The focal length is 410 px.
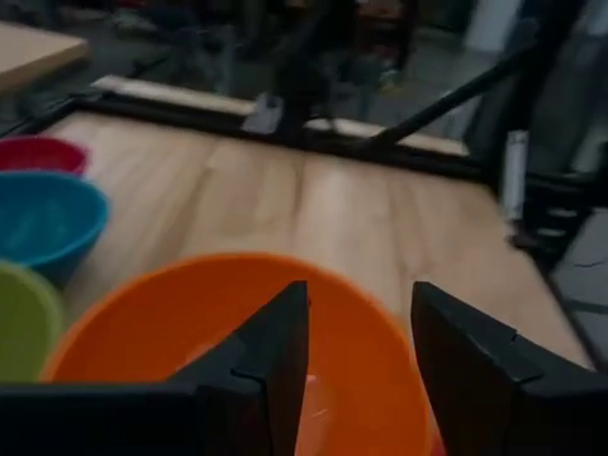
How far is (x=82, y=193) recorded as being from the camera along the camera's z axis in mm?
412

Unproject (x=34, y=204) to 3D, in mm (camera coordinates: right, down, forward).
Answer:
(-261, -23, 413)

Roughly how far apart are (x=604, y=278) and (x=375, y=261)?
214.2 centimetres

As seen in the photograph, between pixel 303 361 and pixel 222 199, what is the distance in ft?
1.567

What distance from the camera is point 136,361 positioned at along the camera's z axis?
28.9 cm

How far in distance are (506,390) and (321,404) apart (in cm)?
27.6

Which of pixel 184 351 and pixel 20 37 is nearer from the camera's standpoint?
pixel 184 351

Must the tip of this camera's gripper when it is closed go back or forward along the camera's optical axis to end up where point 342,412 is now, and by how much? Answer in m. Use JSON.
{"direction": "forward", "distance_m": 0.190}

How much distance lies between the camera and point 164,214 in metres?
0.507

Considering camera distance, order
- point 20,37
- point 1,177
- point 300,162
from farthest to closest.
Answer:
point 20,37, point 300,162, point 1,177

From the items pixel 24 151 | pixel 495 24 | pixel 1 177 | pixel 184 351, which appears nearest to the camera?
pixel 184 351

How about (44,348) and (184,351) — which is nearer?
(44,348)

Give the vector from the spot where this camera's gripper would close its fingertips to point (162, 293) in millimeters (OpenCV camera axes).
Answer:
(-118, 27, 192)

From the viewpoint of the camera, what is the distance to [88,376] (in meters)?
0.257

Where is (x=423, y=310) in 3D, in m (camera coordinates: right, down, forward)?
(0.028, 0.019, 0.094)

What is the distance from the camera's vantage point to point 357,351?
299mm

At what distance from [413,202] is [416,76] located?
3442mm

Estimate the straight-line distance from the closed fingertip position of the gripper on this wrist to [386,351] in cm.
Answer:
18.8

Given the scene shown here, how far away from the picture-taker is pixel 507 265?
1.717 ft

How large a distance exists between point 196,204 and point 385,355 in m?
0.340

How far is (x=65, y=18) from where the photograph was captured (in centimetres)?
361.8

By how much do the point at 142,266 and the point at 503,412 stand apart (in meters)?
0.419

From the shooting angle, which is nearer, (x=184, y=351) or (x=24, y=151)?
(x=184, y=351)

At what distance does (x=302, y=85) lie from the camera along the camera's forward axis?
2.142 feet

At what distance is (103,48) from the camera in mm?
3486

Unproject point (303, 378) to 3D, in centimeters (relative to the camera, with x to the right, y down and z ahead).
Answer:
(0.0, 3.4, 9.1)

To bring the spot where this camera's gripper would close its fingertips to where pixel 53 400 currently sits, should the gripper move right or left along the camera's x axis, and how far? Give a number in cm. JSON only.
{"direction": "left", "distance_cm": 3.8}
